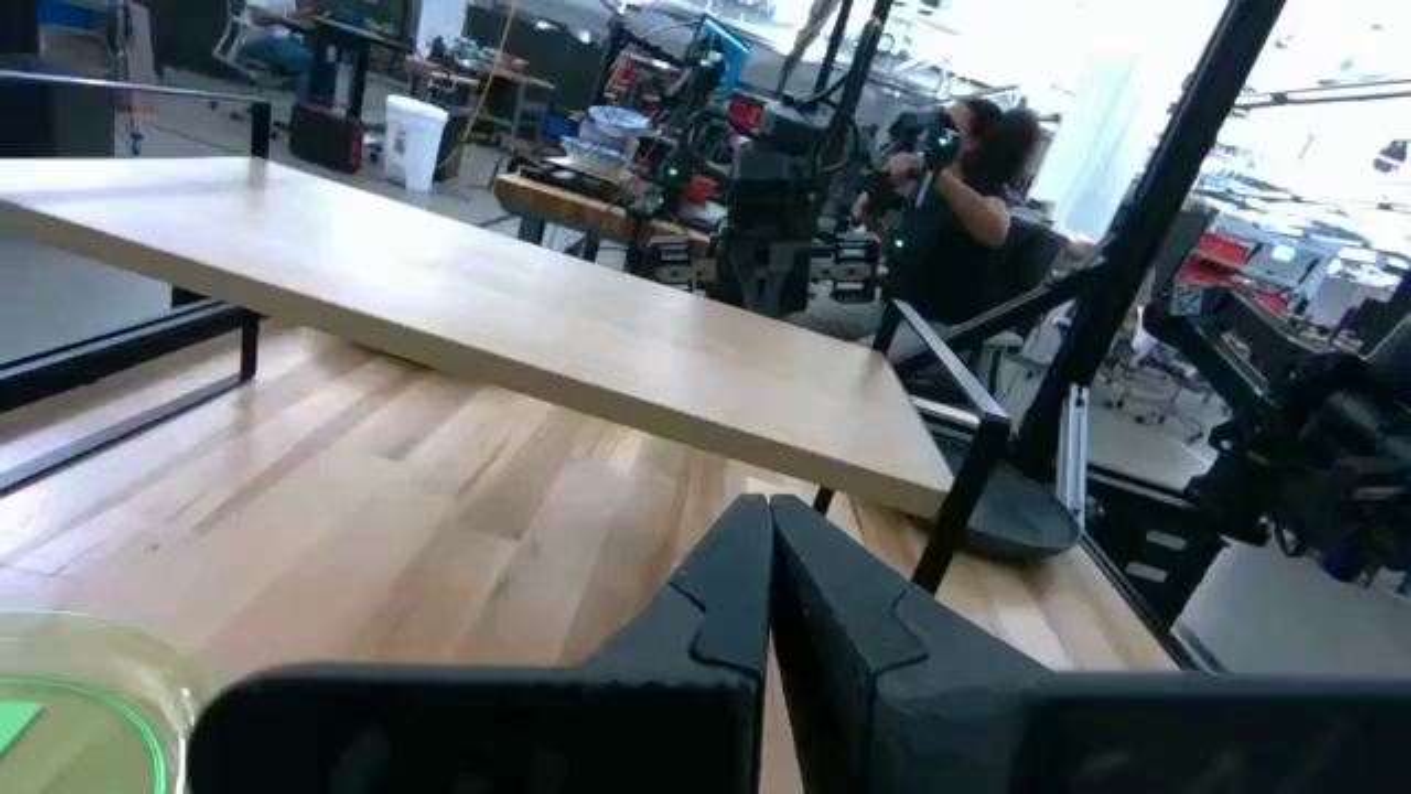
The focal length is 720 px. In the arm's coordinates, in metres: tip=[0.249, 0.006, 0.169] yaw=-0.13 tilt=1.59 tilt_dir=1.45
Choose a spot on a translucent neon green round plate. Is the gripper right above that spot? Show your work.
Translucent neon green round plate: pixel (104, 693)
Spot straight below the gripper: below the picture
Offset right in the picture ≈ -0.186 m
Offset up in the picture ≈ 0.108 m
Picture right, in the arm's axes = (cos(yaw), sin(yaw)) = (cos(-0.13), sin(-0.13)) = (0.992, -0.130)
Picture up, in the arm's axes = (-sin(yaw), cos(yaw)) = (0.130, 0.992)
Move = offset right · picture right + offset up · picture up = -0.186 · (0.992, -0.130) + 0.108 · (0.130, 0.992) = (-0.170, 0.131) m
Goal = tip + move = (0.249, 0.006) + (-0.170, 0.131) = (0.079, 0.137) m
Length of the move = √((-0.170)² + 0.131²) = 0.215 m
Lined up (within 0.02 m)? 0.215 ≥ 0.02, so no
